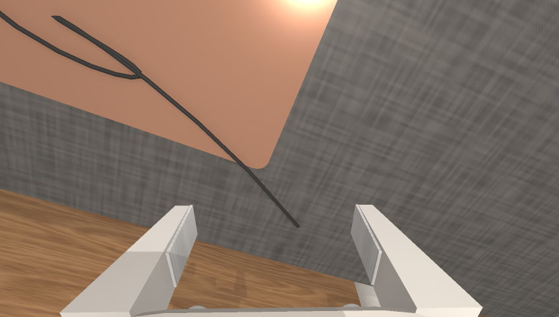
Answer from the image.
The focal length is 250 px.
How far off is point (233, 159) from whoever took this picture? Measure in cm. 20.0
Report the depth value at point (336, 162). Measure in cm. 20.1
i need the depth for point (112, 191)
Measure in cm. 21.5
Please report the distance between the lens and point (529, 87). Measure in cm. 17.4
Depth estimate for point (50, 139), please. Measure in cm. 19.3
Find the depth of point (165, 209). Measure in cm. 22.4
